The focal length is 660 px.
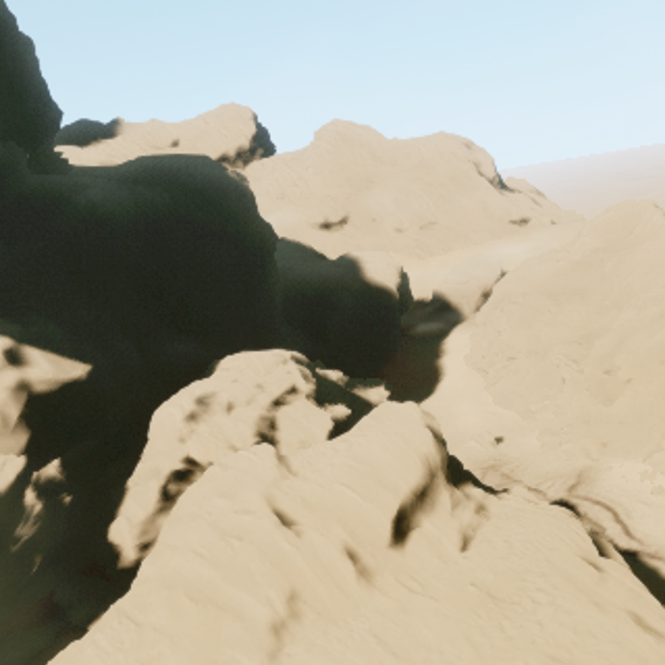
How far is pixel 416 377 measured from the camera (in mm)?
70941

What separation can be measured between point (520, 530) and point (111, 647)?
16.6m

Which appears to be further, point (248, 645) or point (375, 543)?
point (375, 543)

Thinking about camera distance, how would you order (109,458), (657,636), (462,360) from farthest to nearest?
(462,360)
(109,458)
(657,636)

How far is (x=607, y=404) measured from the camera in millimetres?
46694

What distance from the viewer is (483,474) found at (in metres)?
48.6

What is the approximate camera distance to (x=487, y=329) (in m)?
61.8

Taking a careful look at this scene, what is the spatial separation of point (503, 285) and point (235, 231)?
85.5 feet

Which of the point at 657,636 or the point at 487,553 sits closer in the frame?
the point at 657,636

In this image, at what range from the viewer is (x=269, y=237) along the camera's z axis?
67.5 metres

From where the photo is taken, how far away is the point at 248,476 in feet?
99.5

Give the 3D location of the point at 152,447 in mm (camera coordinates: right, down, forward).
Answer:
(-11322, 7467, 47193)

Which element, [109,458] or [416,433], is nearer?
[416,433]

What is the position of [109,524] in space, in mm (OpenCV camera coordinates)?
(-13413, 11883, 45583)

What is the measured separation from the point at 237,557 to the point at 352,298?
49.4 m

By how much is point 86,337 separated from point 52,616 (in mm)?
18608

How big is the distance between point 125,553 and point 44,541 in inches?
182

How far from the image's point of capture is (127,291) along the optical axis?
6006 cm

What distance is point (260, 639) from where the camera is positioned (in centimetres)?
2364

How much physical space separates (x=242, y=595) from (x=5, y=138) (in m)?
50.4

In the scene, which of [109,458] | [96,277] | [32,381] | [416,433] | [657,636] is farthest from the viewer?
[96,277]

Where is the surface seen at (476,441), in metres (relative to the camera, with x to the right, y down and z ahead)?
(11.55, 8.52, 51.49)

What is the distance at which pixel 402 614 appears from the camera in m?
25.1
